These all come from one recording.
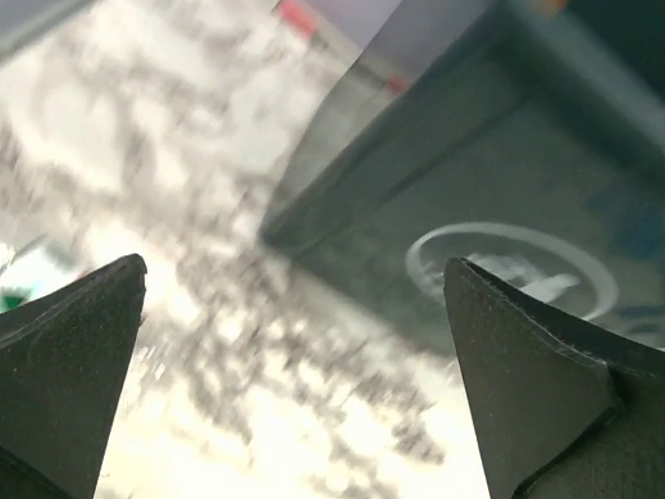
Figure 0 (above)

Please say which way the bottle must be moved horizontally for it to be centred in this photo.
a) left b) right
b) right
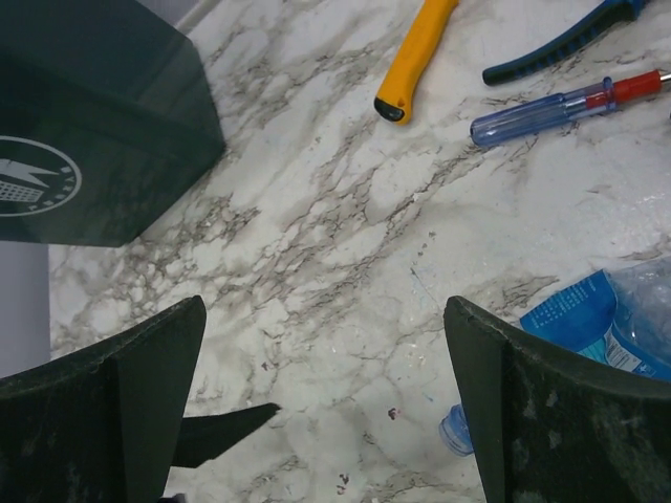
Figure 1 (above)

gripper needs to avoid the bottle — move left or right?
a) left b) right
a) left
